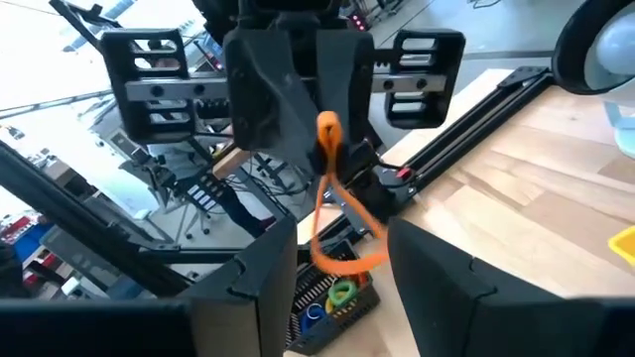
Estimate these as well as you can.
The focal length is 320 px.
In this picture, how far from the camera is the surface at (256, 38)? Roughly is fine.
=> 6 in
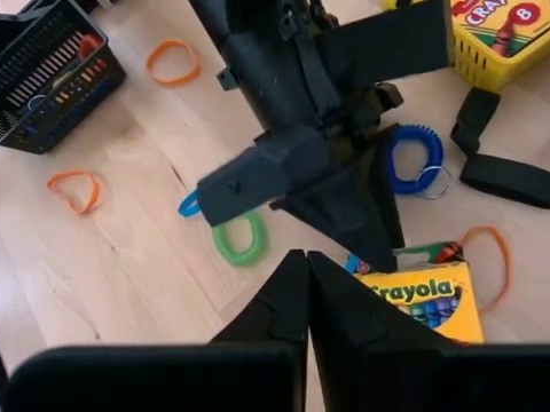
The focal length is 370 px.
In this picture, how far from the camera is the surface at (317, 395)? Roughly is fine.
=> 10 in
